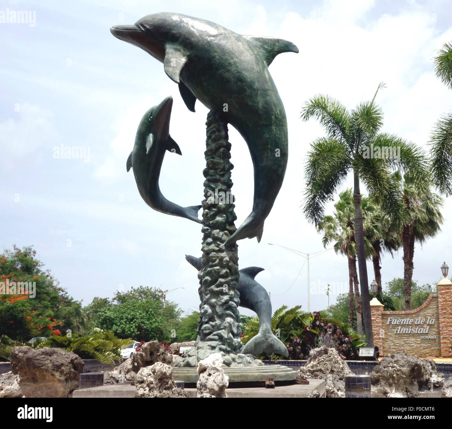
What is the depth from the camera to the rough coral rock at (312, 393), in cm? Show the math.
Opposite edges: (306, 396), (320, 396)
Physical size across the line of sight ≈ 19.2 cm
Size in pixels = 320 − 306 = 14 px
Focal length ≈ 460 px
Distance from the camera = focal length × physical size ÷ size in pixels = 460 × 19.2 ÷ 14 = 630.9 cm
